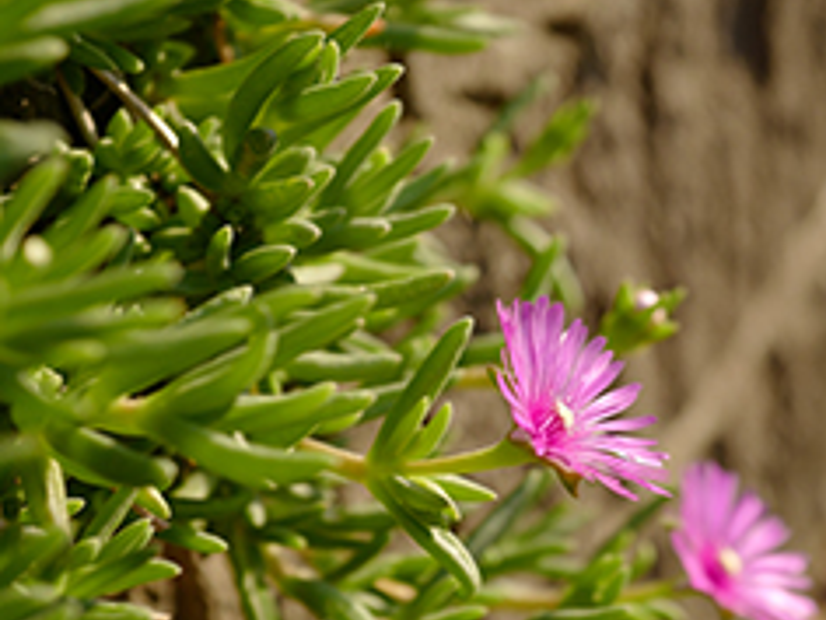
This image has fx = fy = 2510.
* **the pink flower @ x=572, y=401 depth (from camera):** 17.8 in
